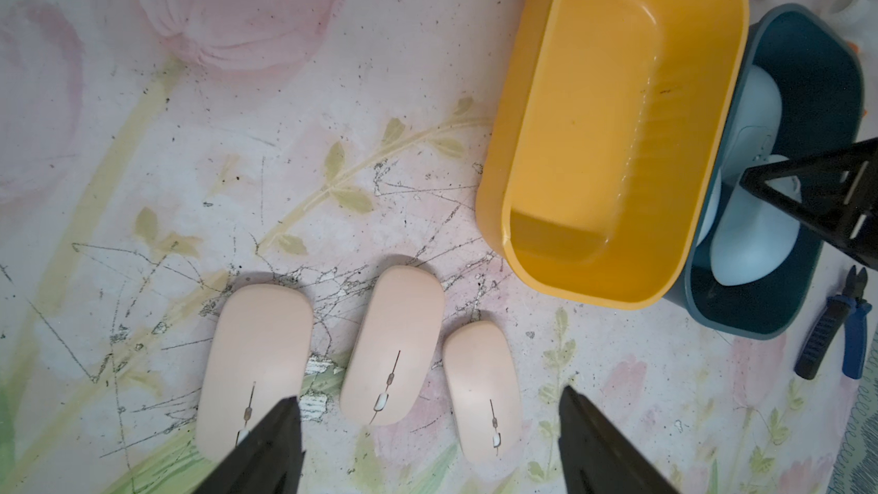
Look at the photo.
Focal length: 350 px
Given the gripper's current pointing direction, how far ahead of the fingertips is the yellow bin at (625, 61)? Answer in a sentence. The yellow bin at (625, 61) lies ahead of the gripper tips, along the gripper axis, by 259 millimeters.
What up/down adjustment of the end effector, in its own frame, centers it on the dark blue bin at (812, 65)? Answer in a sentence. The TCP, moving up or down in the tool frame to center on the dark blue bin at (812, 65), needs to go 62 millimeters up.
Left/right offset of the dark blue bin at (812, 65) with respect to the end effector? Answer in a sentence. Centering the tool tip on the dark blue bin at (812, 65) calls for a sideways translation of 339 millimeters to the right.
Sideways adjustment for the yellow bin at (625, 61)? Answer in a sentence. The left-right offset of the yellow bin at (625, 61) with respect to the end effector is 163 millimeters to the right.
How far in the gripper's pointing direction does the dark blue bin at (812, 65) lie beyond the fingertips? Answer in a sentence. The gripper's remaining advance to be level with the dark blue bin at (812, 65) is 273 millimeters.
